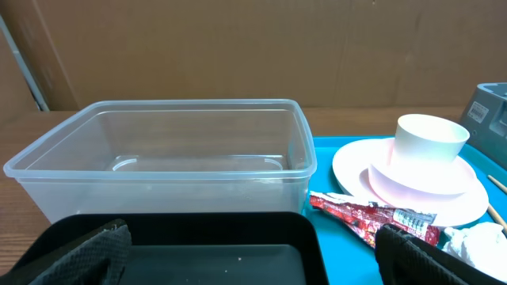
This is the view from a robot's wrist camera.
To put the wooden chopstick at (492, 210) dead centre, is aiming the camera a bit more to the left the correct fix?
no
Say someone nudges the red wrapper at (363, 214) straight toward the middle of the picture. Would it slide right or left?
left
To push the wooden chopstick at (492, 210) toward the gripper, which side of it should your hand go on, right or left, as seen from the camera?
right
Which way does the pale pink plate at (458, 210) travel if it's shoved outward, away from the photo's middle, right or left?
right
